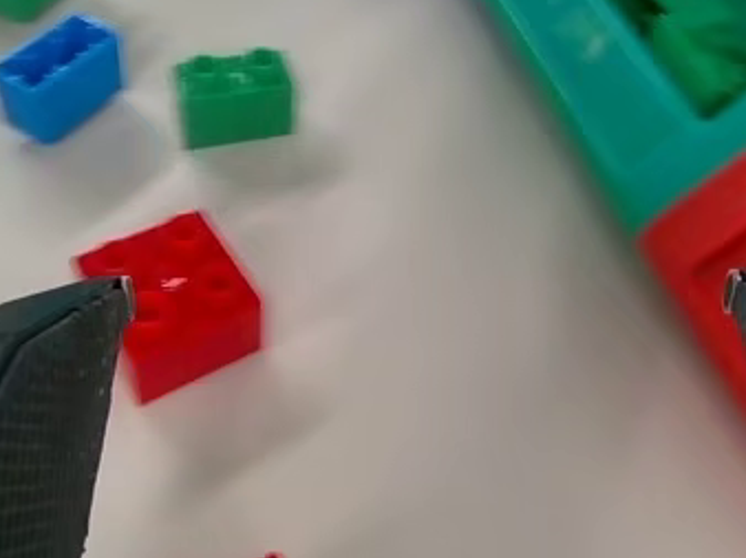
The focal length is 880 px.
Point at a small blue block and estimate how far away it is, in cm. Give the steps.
Location: (56, 80)
Endpoints: (7, 117), (117, 35)
Span in pixels = √((117 − 7)² + (117 − 35)²) = 137 px
Physical span ≈ 3.7 cm
Depth = focal length × physical span ÷ span in pixels = 880 × 3.7 ÷ 137 = 23.8 cm
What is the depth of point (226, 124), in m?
0.249
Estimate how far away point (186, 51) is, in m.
0.277
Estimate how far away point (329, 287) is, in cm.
22.4
